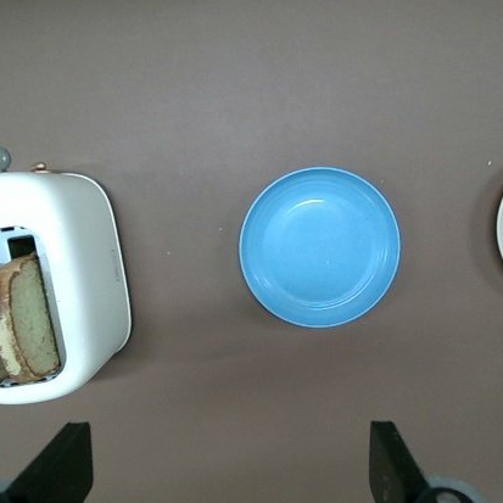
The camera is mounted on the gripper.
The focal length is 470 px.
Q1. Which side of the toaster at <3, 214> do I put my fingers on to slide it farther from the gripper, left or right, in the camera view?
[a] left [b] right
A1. b

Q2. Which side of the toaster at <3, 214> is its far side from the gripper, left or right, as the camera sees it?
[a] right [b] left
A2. b

